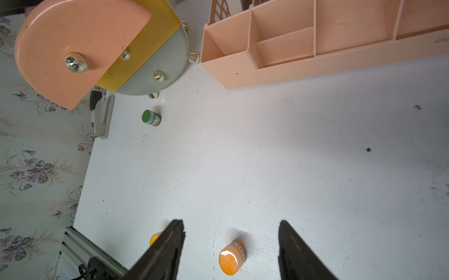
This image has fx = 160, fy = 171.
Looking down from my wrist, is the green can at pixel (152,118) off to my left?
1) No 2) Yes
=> 2
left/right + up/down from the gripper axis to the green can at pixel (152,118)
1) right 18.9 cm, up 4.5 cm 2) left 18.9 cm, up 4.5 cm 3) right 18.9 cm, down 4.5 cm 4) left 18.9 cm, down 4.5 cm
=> 4
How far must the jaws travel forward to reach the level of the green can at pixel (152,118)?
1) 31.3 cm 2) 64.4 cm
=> 1
